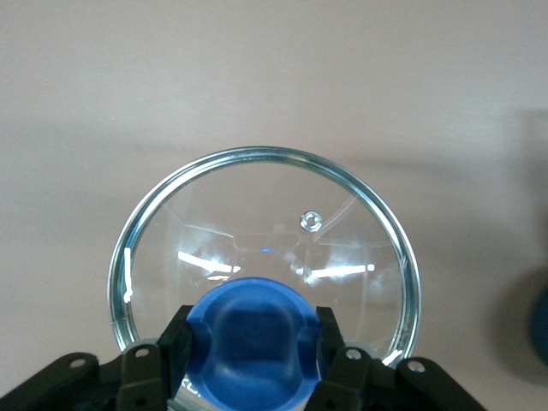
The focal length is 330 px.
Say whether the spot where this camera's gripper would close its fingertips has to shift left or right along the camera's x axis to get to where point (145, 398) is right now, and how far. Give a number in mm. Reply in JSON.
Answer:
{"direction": "left", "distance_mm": 23}

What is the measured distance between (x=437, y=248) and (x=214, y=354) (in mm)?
345

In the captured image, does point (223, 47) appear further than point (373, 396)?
Yes

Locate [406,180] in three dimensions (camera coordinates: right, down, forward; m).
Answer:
(0.152, -0.034, 0.387)

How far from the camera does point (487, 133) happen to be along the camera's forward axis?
368mm

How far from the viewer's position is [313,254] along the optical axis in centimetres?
40.6

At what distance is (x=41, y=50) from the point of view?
1.290 ft

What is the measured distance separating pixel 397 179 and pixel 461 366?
26.5cm

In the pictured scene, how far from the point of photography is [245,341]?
0.458 feet

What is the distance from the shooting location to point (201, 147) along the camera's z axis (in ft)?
1.314

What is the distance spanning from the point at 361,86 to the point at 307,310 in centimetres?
30.4

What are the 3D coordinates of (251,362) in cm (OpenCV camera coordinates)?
(-1.1, 6.5, 14.0)

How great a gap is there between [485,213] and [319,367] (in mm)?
349

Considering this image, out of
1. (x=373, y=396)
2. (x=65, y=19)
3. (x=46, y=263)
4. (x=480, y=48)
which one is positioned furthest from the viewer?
(x=46, y=263)

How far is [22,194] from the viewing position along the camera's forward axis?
1.431 ft

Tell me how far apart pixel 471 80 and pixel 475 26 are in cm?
5.4

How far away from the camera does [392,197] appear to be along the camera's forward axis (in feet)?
1.290

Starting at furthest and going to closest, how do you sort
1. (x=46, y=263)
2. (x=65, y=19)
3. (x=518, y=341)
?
(x=46, y=263) → (x=518, y=341) → (x=65, y=19)

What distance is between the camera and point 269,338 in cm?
14.0

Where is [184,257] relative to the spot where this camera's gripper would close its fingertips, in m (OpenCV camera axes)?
(-0.113, 0.002, 0.281)

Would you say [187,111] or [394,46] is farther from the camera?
[187,111]

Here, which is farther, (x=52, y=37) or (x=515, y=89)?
(x=52, y=37)

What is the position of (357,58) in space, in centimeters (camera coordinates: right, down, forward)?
(8.9, -16.6, 36.3)

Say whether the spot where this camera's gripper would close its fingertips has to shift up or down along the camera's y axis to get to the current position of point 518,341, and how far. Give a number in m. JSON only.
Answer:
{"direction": "down", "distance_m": 0.105}

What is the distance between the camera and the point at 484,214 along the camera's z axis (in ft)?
1.272

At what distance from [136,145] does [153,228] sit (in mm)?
111

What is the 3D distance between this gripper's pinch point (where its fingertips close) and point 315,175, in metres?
0.231
